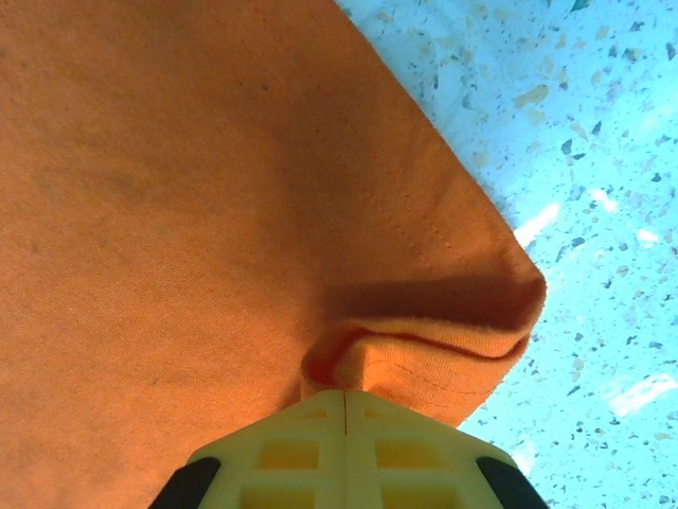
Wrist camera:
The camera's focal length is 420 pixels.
[request] I want to know how far pixel x=532, y=351 is from the camera. Roughly is fine. Write numbers in words.
[reply] one hundred seventeen millimetres
[request] How far into the scene is pixel x=354, y=246, counting from the camera? Roughly is fine. Write numbers in words.
[reply] one hundred seven millimetres
[request] Is the camera closer to pixel x=277, y=300 than to pixel x=543, y=104?
[reply] no
